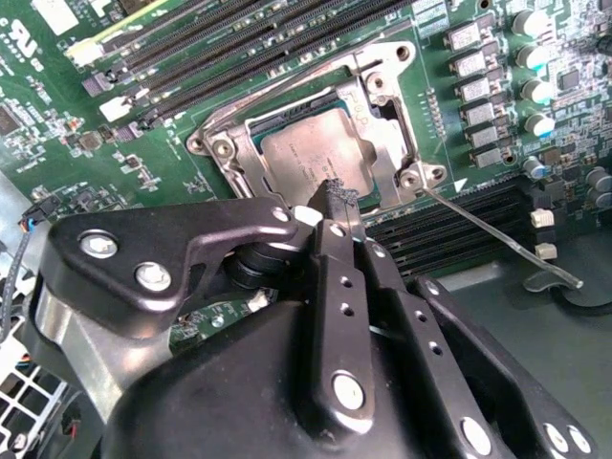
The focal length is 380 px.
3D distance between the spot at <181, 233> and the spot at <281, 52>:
94mm
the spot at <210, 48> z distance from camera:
145mm
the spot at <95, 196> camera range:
187mm
